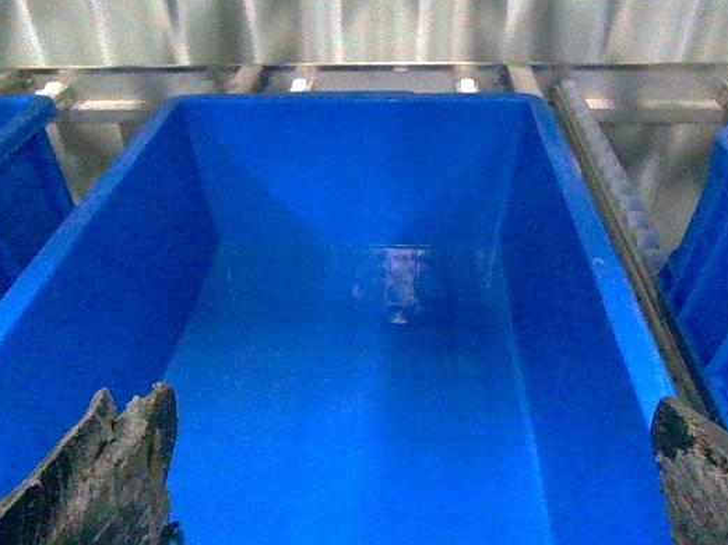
Question: Find the depth of the box at 591,264.
A. 339 mm
B. 526 mm
C. 219 mm
D. 141 mm
Answer: A. 339 mm

Question: Find the depth of point 632,252.
A. 173 mm
B. 310 mm
C. 553 mm
Answer: C. 553 mm

Question: Find the depth of point 319,255.
A. 643 mm
B. 1350 mm
Answer: A. 643 mm

Question: Find the depth of point 656,126.
A. 1929 mm
B. 931 mm
Answer: B. 931 mm

Question: Find the depth of point 242,362.
A. 510 mm
B. 2813 mm
C. 901 mm
D. 1592 mm
Answer: A. 510 mm

Question: Find the depth of point 259,512.
A. 724 mm
B. 393 mm
Answer: B. 393 mm

Question: Is point 488,429 out past 700 mm from the camera?
A. Yes
B. No
Answer: B. No

